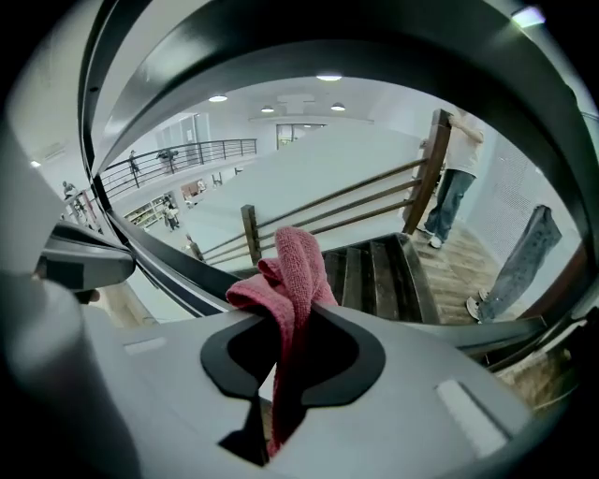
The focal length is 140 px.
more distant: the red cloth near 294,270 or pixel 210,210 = pixel 210,210
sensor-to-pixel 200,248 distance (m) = 2.93
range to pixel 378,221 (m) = 1.29
